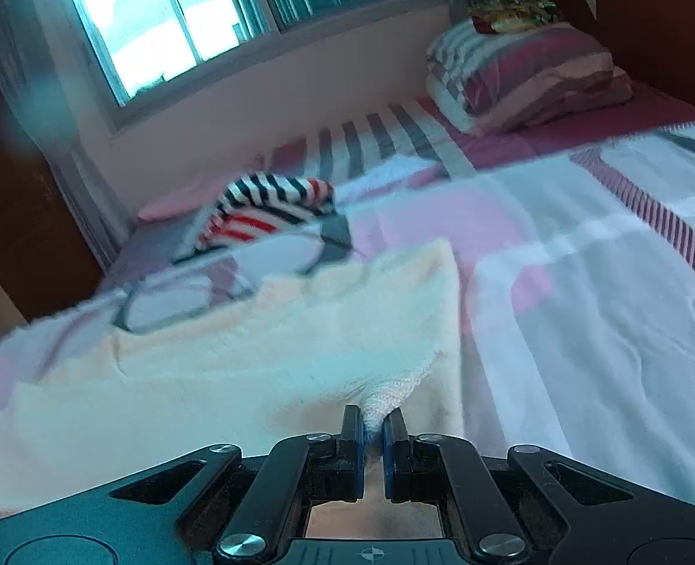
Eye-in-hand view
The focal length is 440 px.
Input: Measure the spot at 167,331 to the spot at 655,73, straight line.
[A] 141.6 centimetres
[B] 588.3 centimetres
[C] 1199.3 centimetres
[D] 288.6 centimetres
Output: [A] 141.6 centimetres
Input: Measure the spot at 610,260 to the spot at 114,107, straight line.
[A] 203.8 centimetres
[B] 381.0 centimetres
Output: [A] 203.8 centimetres
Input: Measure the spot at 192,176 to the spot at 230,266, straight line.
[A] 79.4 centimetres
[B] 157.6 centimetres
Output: [B] 157.6 centimetres
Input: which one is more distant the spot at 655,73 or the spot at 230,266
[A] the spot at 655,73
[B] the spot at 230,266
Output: [A] the spot at 655,73
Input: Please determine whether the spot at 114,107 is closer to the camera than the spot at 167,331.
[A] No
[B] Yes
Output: [A] No
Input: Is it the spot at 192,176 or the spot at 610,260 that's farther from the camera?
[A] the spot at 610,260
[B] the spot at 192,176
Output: [B] the spot at 192,176
